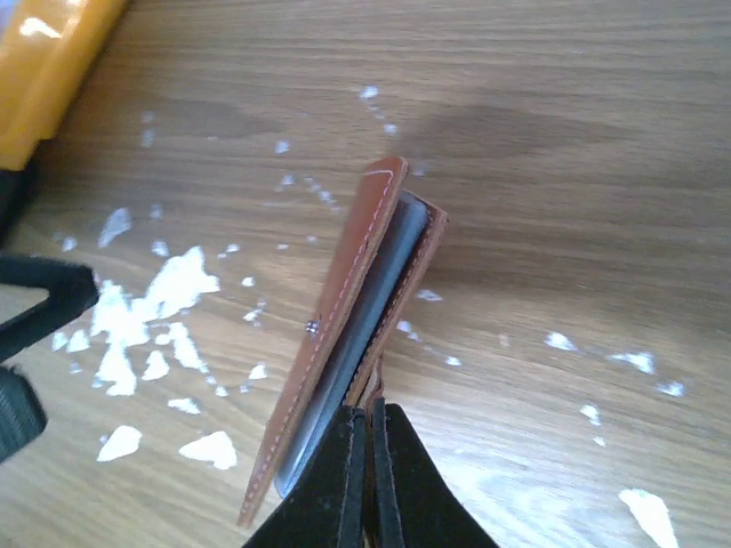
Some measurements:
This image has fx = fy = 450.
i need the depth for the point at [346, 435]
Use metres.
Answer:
The depth is 0.077 metres.
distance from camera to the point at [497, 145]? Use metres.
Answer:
The camera is 0.163 metres from the point at [497, 145].
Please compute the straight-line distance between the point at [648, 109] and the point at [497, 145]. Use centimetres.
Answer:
Looks like 4.8 centimetres.
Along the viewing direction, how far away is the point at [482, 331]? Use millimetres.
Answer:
Maybe 166 millimetres.
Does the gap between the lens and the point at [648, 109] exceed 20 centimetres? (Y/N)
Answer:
N
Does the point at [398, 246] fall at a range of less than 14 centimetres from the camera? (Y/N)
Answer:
Y
